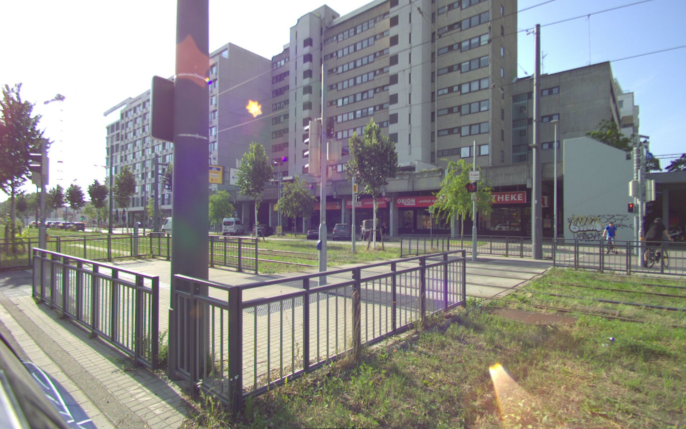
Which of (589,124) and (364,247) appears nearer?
(364,247)

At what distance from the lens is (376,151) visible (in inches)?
699

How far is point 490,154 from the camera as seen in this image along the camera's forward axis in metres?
44.5

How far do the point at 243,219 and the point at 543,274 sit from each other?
53.6 metres

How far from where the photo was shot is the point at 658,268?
11663 mm

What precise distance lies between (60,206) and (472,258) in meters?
65.3

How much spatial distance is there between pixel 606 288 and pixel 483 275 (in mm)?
2837

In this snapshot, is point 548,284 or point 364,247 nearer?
point 548,284

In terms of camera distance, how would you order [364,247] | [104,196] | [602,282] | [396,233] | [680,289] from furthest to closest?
1. [104,196]
2. [396,233]
3. [364,247]
4. [602,282]
5. [680,289]

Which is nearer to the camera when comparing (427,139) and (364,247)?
(364,247)

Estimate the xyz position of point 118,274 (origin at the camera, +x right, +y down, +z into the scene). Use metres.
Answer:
(-5.95, 1.62, 9.67)

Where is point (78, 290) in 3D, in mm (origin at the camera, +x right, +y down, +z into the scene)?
(-5477, 1583, 7541)

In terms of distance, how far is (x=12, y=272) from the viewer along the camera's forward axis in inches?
404

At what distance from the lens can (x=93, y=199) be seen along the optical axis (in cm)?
4337

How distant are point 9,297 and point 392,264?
32.3 feet

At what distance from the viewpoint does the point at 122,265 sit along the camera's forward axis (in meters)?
11.7

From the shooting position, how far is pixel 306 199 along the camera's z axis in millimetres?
40356

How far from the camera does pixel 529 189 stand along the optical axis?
36.2 meters

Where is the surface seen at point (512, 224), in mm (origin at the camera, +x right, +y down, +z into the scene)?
(18232, 1127, 37100)

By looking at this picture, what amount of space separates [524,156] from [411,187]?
22353 millimetres

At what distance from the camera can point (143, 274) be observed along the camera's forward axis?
31.1ft

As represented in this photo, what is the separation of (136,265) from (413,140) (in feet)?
139

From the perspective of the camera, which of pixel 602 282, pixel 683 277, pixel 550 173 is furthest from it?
pixel 550 173
